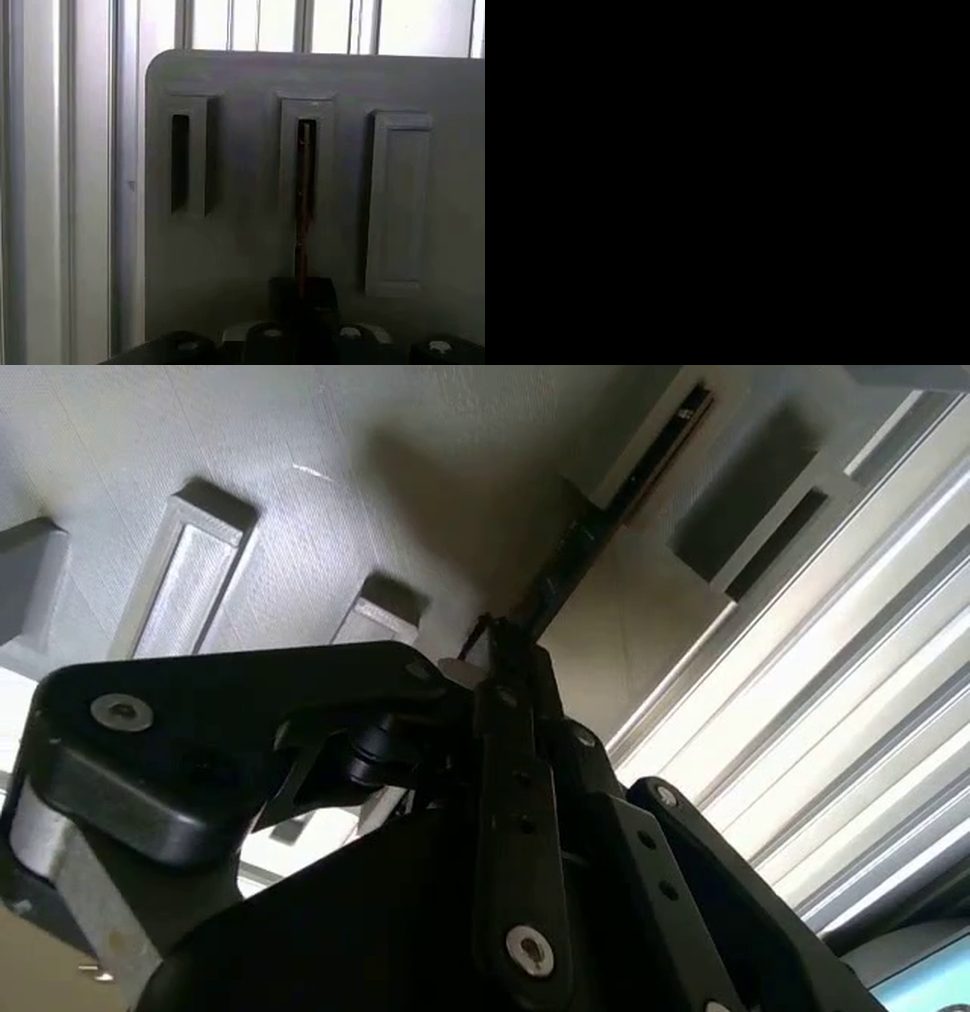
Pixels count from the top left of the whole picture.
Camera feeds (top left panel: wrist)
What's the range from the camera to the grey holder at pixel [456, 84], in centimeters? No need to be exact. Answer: Close to 16 cm.
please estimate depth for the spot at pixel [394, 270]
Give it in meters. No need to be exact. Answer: The camera is 0.17 m from the spot at pixel [394, 270].
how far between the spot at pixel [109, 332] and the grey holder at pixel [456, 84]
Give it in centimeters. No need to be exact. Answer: It comes to 15 cm.
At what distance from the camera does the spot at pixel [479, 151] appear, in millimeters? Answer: I'd estimate 163 mm.
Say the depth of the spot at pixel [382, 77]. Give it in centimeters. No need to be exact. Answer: 16 cm from the camera.
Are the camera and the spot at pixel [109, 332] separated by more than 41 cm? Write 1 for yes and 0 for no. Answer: 0
